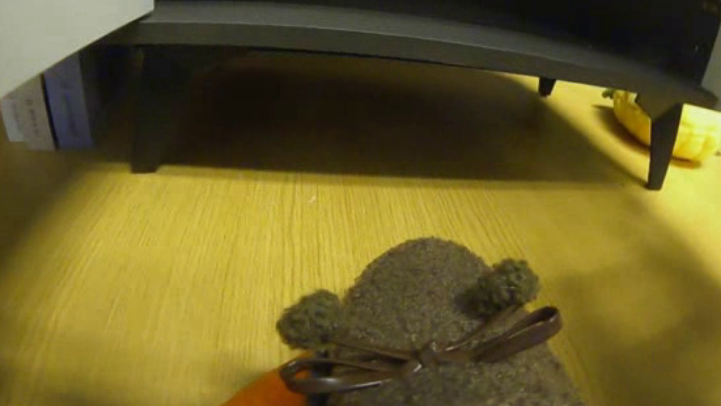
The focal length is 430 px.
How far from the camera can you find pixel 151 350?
16.3 cm

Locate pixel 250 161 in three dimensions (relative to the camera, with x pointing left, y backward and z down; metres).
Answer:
(0.082, -0.303, -0.034)

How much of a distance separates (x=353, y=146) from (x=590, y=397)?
0.896 ft

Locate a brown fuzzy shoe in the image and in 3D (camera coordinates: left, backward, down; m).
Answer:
[441, 332], at (-0.025, -0.121, 0.045)

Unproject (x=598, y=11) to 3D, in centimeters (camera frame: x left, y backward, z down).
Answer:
(-30.1, -40.5, -25.7)

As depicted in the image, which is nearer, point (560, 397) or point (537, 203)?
point (560, 397)

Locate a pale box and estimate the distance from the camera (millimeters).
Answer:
(34,108), 250 millimeters

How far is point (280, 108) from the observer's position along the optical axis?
38.5 cm

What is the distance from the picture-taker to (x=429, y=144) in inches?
14.40

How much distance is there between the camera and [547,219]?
11.57 inches

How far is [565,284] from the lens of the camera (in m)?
0.238

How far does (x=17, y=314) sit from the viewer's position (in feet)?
0.505

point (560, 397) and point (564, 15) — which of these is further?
point (564, 15)

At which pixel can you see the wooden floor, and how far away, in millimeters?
(128, 270), 199 millimeters

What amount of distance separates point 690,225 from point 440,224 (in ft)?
0.866

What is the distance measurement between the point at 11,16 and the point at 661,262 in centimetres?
40.5

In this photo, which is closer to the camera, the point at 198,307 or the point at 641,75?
the point at 198,307

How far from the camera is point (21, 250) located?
0.188m

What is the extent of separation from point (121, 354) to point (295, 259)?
111mm

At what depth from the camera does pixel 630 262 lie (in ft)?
0.853
